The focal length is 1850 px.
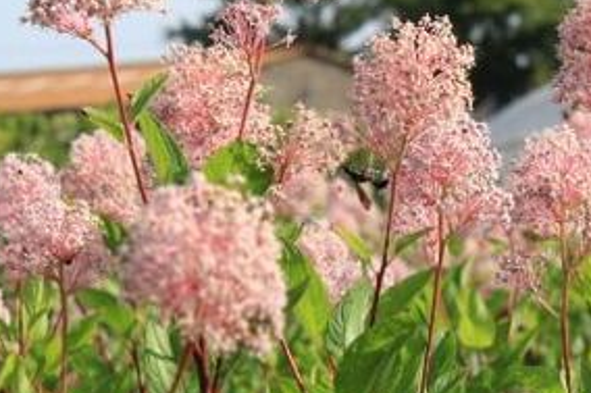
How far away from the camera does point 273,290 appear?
6.58 feet

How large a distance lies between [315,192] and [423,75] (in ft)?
12.4

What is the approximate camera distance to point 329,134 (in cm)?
349

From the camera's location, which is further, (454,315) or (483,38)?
(483,38)

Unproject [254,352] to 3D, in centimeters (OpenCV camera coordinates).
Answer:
(-5, 18, 210)

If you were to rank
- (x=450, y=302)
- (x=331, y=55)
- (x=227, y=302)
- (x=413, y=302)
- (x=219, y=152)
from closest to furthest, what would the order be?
1. (x=227, y=302)
2. (x=219, y=152)
3. (x=413, y=302)
4. (x=450, y=302)
5. (x=331, y=55)

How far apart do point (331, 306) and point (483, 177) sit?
26.0 inches

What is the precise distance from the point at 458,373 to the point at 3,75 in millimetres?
64484

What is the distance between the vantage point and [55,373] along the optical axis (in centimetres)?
481

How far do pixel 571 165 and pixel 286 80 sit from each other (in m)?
60.1

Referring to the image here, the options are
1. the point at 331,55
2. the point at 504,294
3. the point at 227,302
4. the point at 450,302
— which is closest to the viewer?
the point at 227,302

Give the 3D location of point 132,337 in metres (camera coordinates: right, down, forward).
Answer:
(-0.36, 0.31, 4.05)

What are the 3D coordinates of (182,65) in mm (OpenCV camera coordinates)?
(-209, -242, 3452)

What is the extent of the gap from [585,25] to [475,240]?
3.79 m

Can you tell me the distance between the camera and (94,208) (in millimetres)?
4303

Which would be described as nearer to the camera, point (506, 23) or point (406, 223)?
point (406, 223)

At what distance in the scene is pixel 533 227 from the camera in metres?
3.73

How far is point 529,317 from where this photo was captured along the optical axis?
579cm

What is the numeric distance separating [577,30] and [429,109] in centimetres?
42

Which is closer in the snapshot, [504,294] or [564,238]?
[564,238]

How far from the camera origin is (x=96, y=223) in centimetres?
343

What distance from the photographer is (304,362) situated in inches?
165

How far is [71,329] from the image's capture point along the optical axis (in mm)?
4557
